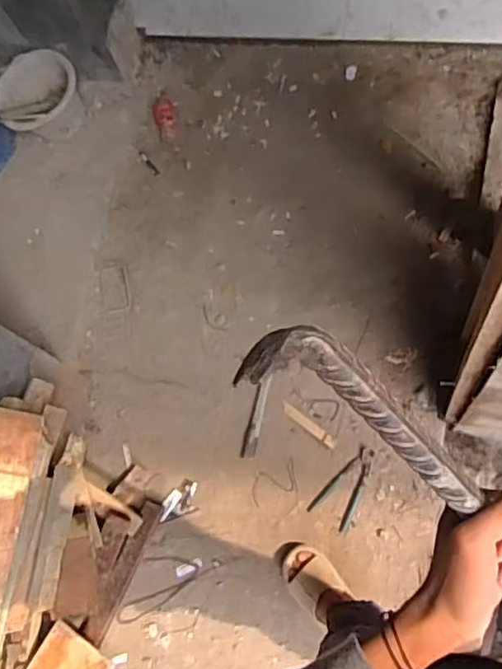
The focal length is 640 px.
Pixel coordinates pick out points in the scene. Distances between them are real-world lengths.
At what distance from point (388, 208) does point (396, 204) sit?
25mm

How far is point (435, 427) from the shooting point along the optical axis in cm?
170.2

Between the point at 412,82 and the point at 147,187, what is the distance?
0.91 meters

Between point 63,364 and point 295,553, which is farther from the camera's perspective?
point 63,364

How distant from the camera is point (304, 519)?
5.394 feet

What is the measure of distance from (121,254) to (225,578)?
1033mm

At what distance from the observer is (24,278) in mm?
1964

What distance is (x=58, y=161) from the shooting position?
7.070ft

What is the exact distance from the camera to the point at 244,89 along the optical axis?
218.5 centimetres

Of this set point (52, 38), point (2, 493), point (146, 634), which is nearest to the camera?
point (2, 493)

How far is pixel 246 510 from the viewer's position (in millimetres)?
1686

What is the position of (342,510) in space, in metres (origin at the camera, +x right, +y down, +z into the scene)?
(0.242, 0.466, 1.640)

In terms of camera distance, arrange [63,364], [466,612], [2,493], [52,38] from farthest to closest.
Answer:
[52,38], [63,364], [2,493], [466,612]

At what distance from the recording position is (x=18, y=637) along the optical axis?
153.5cm

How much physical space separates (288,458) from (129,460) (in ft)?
1.47

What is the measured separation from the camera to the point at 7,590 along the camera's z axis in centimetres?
139.1

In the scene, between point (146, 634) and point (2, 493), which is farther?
point (146, 634)

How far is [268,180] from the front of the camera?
2.08m

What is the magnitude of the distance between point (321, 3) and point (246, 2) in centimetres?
26.6

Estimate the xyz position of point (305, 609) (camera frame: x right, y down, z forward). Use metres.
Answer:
(0.133, 0.673, 1.504)

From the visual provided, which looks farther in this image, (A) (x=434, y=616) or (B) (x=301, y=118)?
(B) (x=301, y=118)

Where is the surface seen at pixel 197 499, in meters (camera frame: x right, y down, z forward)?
(-0.146, 0.453, 1.716)

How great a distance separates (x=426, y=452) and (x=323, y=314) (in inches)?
56.91
